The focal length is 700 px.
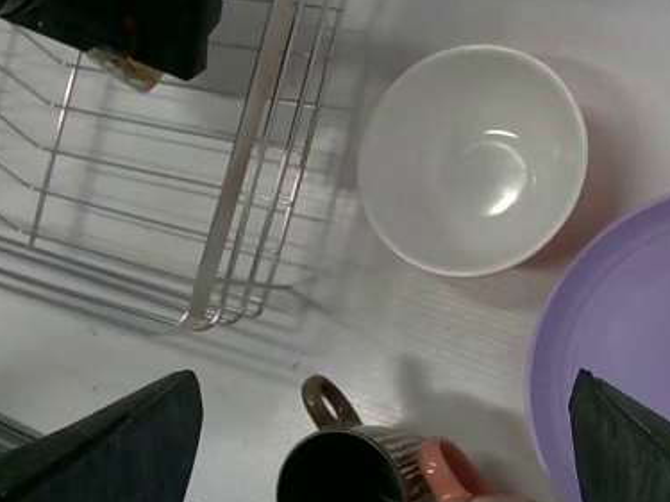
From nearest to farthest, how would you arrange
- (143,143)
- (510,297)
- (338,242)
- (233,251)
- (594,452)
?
1. (594,452)
2. (510,297)
3. (338,242)
4. (233,251)
5. (143,143)

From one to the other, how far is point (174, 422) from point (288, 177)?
1.096 ft

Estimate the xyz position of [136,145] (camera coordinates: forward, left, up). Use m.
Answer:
(0.519, 0.139, 0.074)

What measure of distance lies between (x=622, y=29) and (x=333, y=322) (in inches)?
9.24

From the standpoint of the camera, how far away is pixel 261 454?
442 millimetres

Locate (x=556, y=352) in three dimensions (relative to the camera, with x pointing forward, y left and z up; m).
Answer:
(0.357, -0.116, -0.053)

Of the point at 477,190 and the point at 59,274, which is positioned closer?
the point at 477,190

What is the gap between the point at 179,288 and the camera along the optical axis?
487 millimetres

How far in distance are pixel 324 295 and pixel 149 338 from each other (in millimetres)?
137

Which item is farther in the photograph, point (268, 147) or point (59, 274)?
point (59, 274)

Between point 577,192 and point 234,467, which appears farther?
point 234,467

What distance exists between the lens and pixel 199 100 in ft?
1.638

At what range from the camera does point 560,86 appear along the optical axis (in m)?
0.335

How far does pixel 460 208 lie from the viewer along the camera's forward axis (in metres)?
0.403

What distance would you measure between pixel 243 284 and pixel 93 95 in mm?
199

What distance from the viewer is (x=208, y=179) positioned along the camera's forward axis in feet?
1.601

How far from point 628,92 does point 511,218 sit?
3.62 inches

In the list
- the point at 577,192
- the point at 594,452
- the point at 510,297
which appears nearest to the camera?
the point at 594,452

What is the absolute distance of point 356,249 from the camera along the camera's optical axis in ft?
1.416

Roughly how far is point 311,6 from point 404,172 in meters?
0.150

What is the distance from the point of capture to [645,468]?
95 mm

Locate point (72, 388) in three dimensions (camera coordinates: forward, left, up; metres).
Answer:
(0.518, 0.188, -0.099)

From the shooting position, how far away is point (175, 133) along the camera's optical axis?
50.5 centimetres
